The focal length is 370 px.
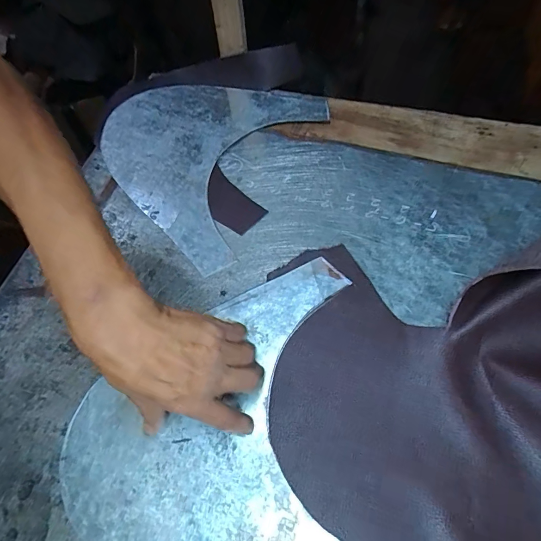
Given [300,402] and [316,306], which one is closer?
[300,402]

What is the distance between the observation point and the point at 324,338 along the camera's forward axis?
0.376 m

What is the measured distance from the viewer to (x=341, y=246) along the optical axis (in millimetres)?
425

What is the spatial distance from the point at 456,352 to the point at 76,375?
376 millimetres

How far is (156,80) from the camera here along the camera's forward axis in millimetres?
567

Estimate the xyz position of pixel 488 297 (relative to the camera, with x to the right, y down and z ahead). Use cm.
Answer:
(21.1, 2.6, 35.9)

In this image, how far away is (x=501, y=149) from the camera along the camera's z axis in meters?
0.470

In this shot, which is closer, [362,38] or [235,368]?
[235,368]

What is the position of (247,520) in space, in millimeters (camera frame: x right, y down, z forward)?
(-19, 209, 309)

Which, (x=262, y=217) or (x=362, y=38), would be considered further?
(x=362, y=38)

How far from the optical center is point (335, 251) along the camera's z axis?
42.2 cm

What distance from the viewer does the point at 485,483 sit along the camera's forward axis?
12.44 inches

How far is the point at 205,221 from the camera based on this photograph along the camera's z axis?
44.9 cm

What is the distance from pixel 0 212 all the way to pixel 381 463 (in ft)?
5.310

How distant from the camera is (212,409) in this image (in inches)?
11.61

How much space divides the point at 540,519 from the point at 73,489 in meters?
0.393

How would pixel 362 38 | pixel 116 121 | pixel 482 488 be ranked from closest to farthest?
pixel 482 488, pixel 116 121, pixel 362 38

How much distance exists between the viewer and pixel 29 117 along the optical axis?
0.277 metres

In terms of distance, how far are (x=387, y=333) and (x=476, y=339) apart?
0.082m

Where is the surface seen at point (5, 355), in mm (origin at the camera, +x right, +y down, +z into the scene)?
(-277, 89, 388)

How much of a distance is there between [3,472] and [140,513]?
13.8 centimetres

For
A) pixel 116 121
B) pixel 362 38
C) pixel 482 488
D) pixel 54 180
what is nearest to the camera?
pixel 54 180

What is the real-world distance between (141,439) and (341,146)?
404 millimetres
